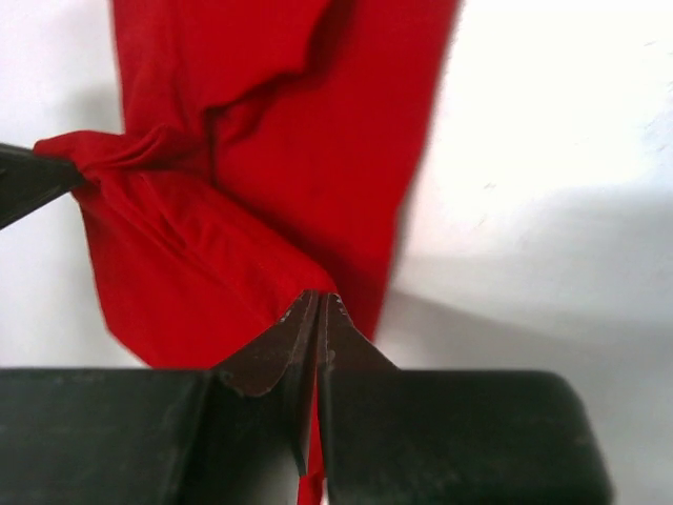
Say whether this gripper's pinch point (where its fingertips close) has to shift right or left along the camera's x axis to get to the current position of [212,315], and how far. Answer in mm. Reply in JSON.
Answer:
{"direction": "left", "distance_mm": 69}

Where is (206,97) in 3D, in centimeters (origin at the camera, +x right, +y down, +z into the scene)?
(-6.8, -8.5, 21.4)

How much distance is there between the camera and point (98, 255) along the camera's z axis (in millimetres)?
306

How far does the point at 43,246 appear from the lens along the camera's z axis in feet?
1.384

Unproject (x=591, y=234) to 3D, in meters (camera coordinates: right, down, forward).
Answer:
(0.084, -0.008, 0.135)

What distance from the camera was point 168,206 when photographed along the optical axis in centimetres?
22.1

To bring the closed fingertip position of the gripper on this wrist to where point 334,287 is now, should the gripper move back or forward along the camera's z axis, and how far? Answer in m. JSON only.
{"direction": "forward", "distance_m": 0.040}

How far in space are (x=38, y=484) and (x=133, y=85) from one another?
0.269 m

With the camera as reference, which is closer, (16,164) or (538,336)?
(538,336)

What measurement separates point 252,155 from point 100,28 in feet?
0.553

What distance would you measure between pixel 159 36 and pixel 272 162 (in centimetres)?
10.4

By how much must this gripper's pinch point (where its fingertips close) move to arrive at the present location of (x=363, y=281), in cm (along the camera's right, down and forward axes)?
(1.8, -0.6, 3.9)

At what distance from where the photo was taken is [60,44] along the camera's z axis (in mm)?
313

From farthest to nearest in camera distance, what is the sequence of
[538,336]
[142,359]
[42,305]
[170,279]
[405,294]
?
[42,305] → [142,359] → [170,279] → [405,294] → [538,336]

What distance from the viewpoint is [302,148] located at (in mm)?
192

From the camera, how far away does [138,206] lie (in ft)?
0.772

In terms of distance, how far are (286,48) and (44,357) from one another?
0.518 m

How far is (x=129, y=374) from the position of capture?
0.035m

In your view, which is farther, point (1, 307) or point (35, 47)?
point (1, 307)

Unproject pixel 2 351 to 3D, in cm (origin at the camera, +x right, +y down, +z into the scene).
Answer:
(-51.7, 14.4, 63.0)

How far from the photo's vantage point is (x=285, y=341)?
0.322 ft

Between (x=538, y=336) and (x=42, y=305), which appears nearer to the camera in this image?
(x=538, y=336)

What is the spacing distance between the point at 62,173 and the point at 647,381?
1.014 feet

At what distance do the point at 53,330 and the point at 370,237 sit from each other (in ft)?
1.474

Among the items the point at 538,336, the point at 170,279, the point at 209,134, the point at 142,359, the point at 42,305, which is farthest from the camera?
the point at 42,305

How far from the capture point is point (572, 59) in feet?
0.419

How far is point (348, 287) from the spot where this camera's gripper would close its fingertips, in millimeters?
45
